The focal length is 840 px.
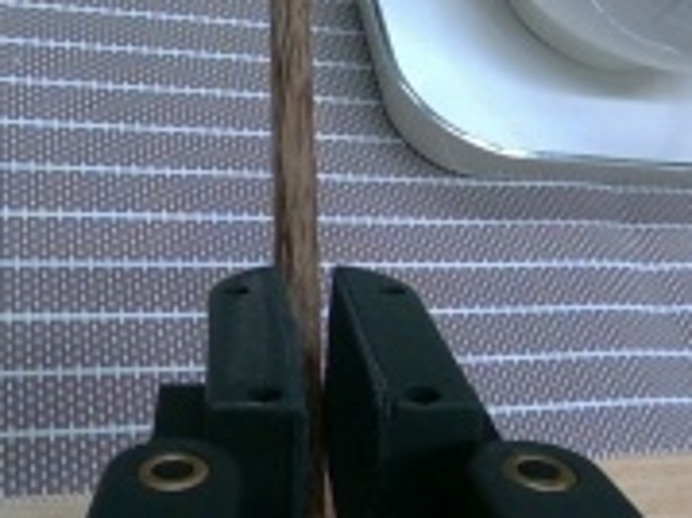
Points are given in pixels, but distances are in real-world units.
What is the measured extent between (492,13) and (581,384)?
0.12 m

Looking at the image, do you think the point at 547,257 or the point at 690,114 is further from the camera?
the point at 690,114

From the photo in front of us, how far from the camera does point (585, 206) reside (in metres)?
0.24

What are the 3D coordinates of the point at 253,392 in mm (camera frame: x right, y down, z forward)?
(-9, 13, 80)

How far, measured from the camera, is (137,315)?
0.18m

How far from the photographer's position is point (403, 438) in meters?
0.08

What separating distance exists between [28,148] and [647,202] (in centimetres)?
17.0

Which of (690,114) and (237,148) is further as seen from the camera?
(690,114)

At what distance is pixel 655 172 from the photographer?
0.771 feet

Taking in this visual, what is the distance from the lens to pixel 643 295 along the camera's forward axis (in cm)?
23.2

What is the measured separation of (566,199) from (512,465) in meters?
0.17

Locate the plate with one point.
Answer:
[570, 141]

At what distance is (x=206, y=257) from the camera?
190 mm

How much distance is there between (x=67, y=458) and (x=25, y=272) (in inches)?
1.65

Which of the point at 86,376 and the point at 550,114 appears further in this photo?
the point at 550,114

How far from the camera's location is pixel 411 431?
78mm

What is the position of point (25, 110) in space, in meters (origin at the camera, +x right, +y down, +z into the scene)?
(-0.076, -0.035, 0.192)

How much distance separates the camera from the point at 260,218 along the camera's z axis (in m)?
0.20
